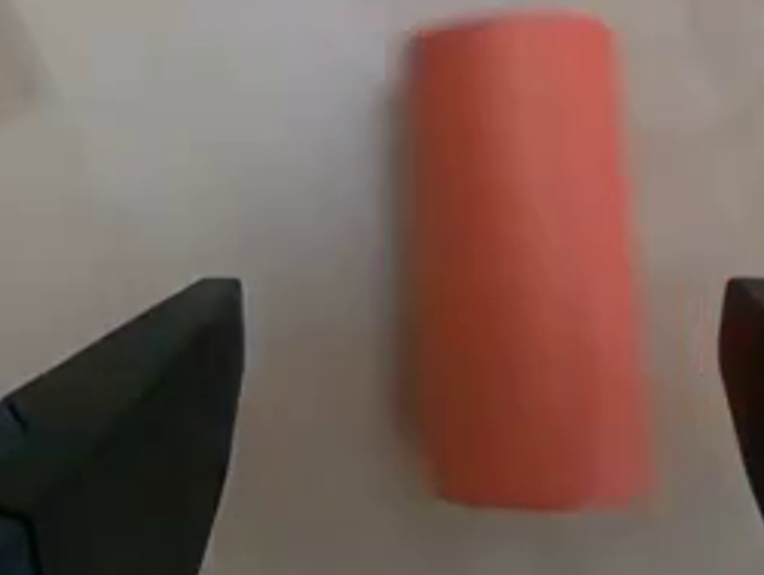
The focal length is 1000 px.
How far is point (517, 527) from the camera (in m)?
0.140
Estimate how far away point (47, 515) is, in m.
0.061
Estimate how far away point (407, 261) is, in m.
0.145
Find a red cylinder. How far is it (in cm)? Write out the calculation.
Pixel: (530, 264)
Edge pixels: (493, 13), (535, 510)
Apparent size = √((535 - 493)² + (510 - 13)²) = 499 px
True size ≈ 6.0 cm
Distance = focal length · true size / apparent size = 1000 · 6.0 / 499 = 12.0 cm
